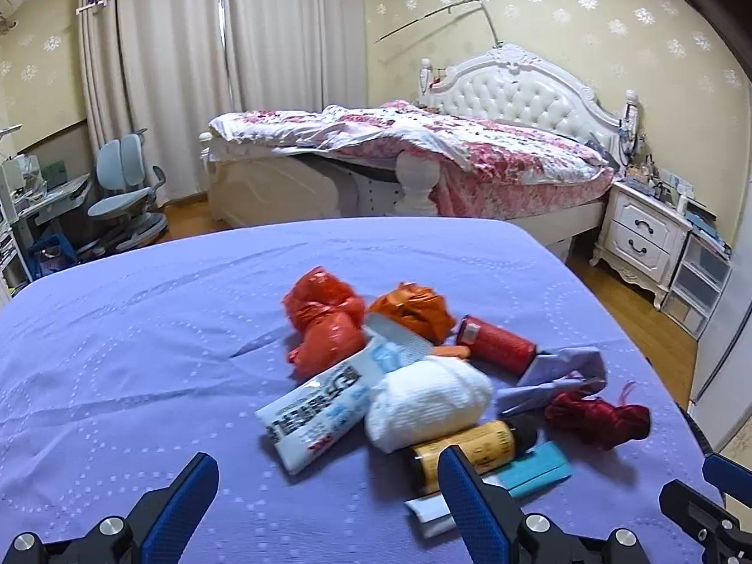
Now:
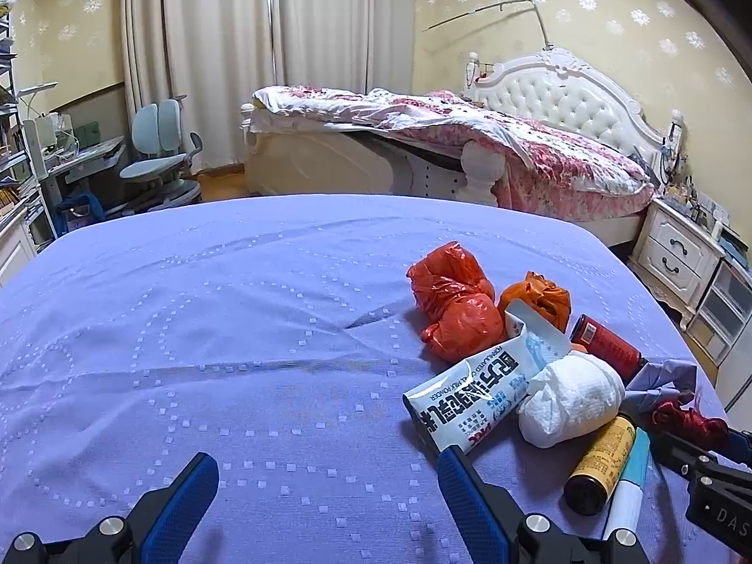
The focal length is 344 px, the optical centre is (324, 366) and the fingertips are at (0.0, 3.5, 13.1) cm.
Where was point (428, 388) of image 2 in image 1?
[277, 405]
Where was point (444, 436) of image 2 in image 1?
[286, 446]
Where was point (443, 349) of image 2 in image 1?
[301, 368]
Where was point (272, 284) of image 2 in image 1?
[180, 323]
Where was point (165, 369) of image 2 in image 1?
[92, 403]
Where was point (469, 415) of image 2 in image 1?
[310, 427]
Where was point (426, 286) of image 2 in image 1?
[294, 312]
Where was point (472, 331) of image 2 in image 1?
[323, 349]
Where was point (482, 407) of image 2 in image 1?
[322, 418]
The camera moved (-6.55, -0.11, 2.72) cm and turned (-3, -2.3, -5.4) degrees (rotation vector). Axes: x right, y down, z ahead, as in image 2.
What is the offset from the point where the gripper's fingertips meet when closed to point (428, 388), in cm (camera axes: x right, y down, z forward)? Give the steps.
Same point in image 1: (277, 405)
Lens distortion: small
Corrected for the turn = (277, 405) rotated by (3, 2.3, 5.4) degrees = (289, 383)
Disparity in x = 289 - 428 = -139 px
Pixels from centre = 289 - 324 = -35 px
Depth = (focal length × move right - pixels from centre × move ahead) / disparity = (344 × (-6.55) - (-35) × 2.72) / (-139) = (-2253.2 - (-95.2)) / (-139) = -2158 / (-139) = 15.5 cm
Right of the camera ≈ 4.9 cm
Down from the camera ≈ 1.0 cm
Offset = (right, down, depth) - fingertips = (4.9, 1.0, 15.5) - (0.0, 3.5, 13.1) = (4.9, -2.5, 2.4) cm
Is that point where the fingertips would close? no
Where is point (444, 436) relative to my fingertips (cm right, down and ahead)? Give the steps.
Same point in image 1: (286, 446)
Lens distortion: small
Corrected for the turn = (286, 446) rotated by (3, 2.3, 5.4) degrees = (294, 424)
Disparity in x = 294 - 444 = -150 px
Pixels from centre = 294 - 324 = -30 px
Depth = (focal length × move right - pixels from centre × move ahead) / disparity = (344 × (-6.55) - (-30) × 2.72) / (-150) = (-2253.2 - (-81.6)) / (-150) = -2171.6 / (-150) = 14.5 cm
Right of the camera ≈ 5.4 cm
Down from the camera ≈ 3.1 cm
Offset = (right, down, depth) - fingertips = (5.4, 3.1, 14.5) - (0.0, 3.5, 13.1) = (5.4, -0.4, 1.4) cm
Is that point where the fingertips would close? no
